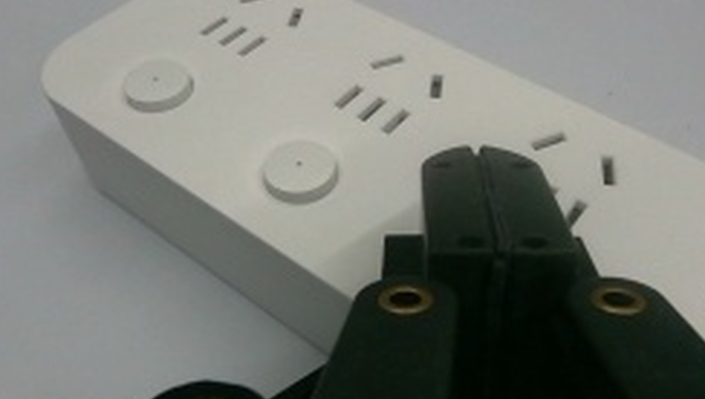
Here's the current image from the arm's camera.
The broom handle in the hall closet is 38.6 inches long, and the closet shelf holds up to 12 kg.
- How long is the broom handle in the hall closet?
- The broom handle is 38.6 inches long.
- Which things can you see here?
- White power strip, black gripper, plain pale surface
- Where along the depth axis is the round switch button at (301, 169), counting from the camera?
- Its depth is about 12.3 centimetres.
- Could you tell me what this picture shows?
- A black two-fingered gripper reaches over a white power strip with slotted sockets and round buttons, resting on a plain pale surface.
- What's the depth of pixel (18, 221) in this frame?
- It's about 16.6 centimetres away.
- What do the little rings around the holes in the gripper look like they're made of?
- Brass-coloured metal
- What's the z-distance of pixel (683, 336) from the camera?
- Approximately 6.5 centimetres.
- Is pixel (50, 215) less than 40 centimetres from the camera?
- yes
